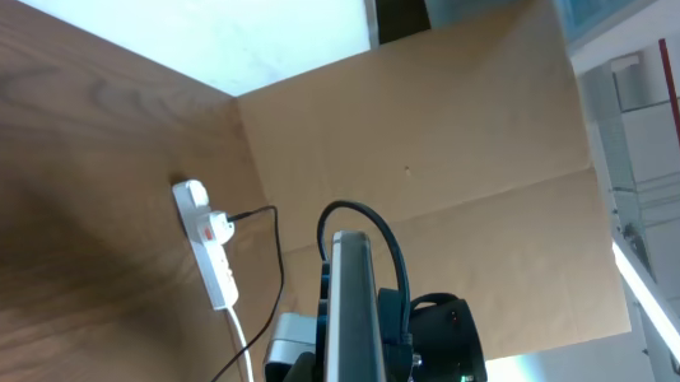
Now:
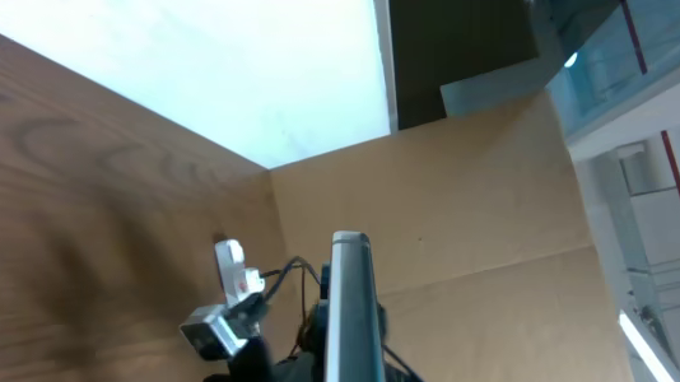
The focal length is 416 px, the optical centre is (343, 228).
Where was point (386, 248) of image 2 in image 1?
[370, 180]
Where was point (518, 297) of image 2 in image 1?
[512, 225]
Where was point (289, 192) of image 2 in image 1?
[260, 122]
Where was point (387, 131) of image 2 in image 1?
[367, 46]
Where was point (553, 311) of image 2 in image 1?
[547, 238]
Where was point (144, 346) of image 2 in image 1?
[88, 315]
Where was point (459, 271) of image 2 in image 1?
[449, 201]
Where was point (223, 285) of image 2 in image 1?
[186, 232]
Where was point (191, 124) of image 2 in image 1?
[128, 41]
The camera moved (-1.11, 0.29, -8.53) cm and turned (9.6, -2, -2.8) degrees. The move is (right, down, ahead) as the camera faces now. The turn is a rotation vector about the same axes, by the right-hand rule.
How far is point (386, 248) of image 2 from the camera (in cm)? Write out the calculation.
Match in image 1: (370, 180)
Lens distortion: small
With the camera's turn undone = (370, 180) rotated by (-9.6, 2, 2.8) degrees = (385, 252)
Shift in y = 252 - 248 = 4 px, too small to triangulate
Estimated depth ≈ 110.1 cm
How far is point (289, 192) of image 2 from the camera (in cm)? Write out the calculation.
Match in image 1: (260, 122)
Lens distortion: small
With the camera's turn undone = (260, 122) rotated by (-9.6, 2, 2.8) degrees = (281, 191)
Shift in x = 281 - 289 = -8 px, too small to triangulate
Estimated depth ≈ 115.1 cm
